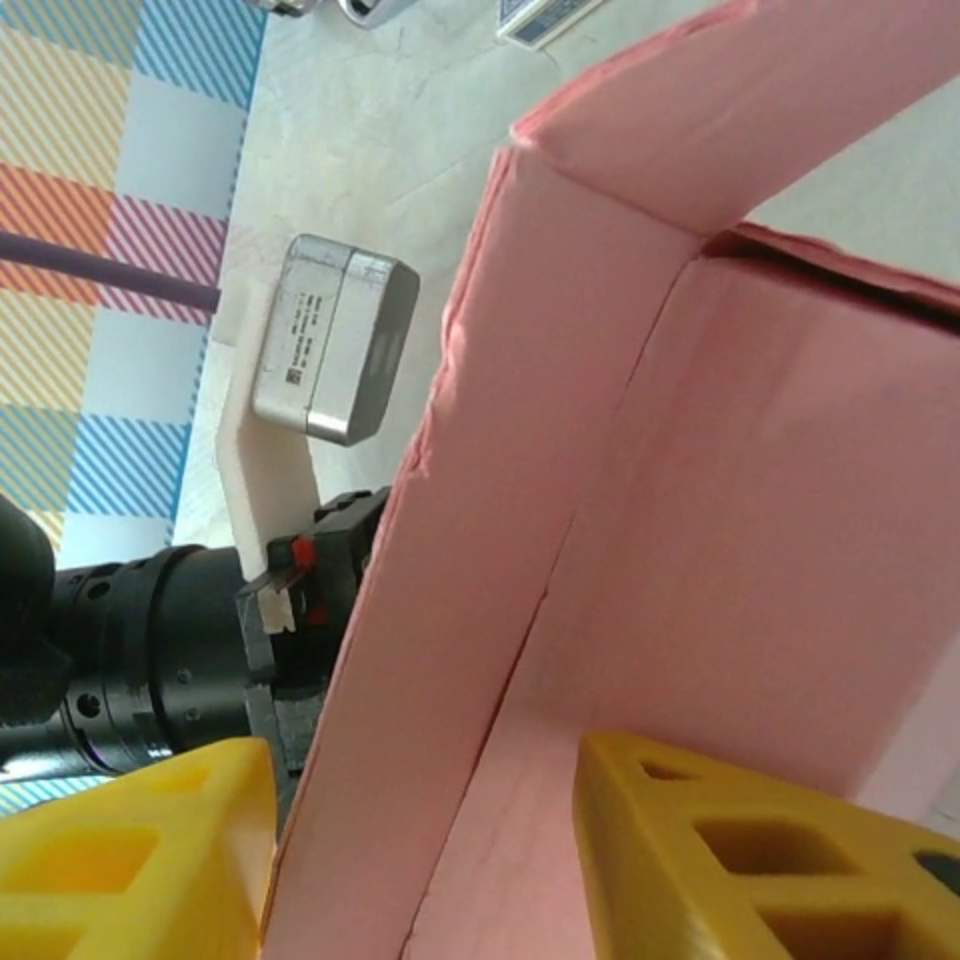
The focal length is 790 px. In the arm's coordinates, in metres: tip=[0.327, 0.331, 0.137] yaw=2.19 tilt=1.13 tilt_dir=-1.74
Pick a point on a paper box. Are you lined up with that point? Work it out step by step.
Paper box: at (725, 509)
Where the gripper would land, going straight down: (928, 725)
Offset right in the picture ≈ 0.033 m, ignoring height (the point only appears left of the landing spot because of the viewpoint)
Offset up in the picture ≈ 0.028 m
Picture right, in the arm's axes = (cos(yaw), sin(yaw)) = (cos(2.19), sin(2.19)) = (-0.580, 0.814)
Picture up, in the arm's axes = (-sin(yaw), cos(yaw)) = (-0.814, -0.580)
Move = offset right × picture right + offset up × picture up = 0.033 × (-0.580, 0.814) + 0.028 × (-0.814, -0.580) = (-0.042, 0.011) m
Goal = tip + move = (0.327, 0.331) + (-0.042, 0.011) = (0.285, 0.342) m
Distance to move = √((-0.042)² + 0.011²) = 0.043 m
Lined up (within 0.02 m)? 0.043 ≥ 0.02, so no
